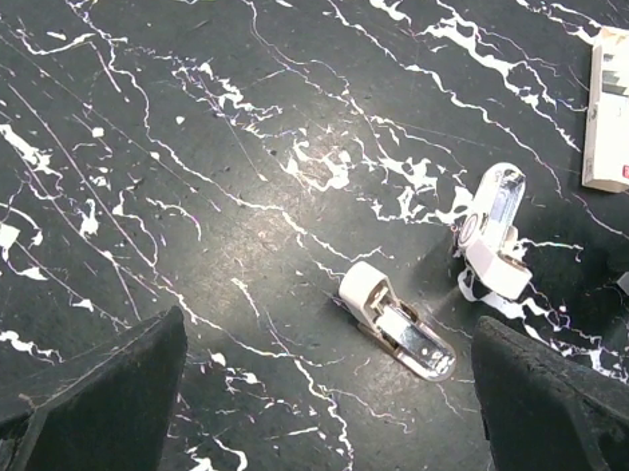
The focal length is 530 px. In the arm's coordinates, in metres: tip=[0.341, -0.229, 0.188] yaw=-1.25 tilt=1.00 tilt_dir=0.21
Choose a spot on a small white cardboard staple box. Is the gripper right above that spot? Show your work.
Small white cardboard staple box: pixel (616, 56)
Spot straight below the gripper: (281, 327)
Gap right in the image ≈ 0.224 m
Gap up in the image ≈ 0.186 m
Image right, in the arm's axes = (cos(yaw), sin(yaw)) = (cos(-1.25), sin(-1.25)) = (0.315, -0.949)
Image up, in the arm's axes = (-sin(yaw), cos(yaw)) = (0.949, 0.315)
Move = gap right * image right + gap up * image up = 0.224 * (0.315, -0.949) + 0.186 * (0.949, 0.315) = (0.247, -0.154) m
New position = tip + move = (0.341, -0.229) + (0.247, -0.154) = (0.588, -0.383) m
Length of the move = sqrt(0.247^2 + (-0.154)^2) = 0.291 m
Lined up (within 0.02 m)? 0.291 >= 0.02, so no
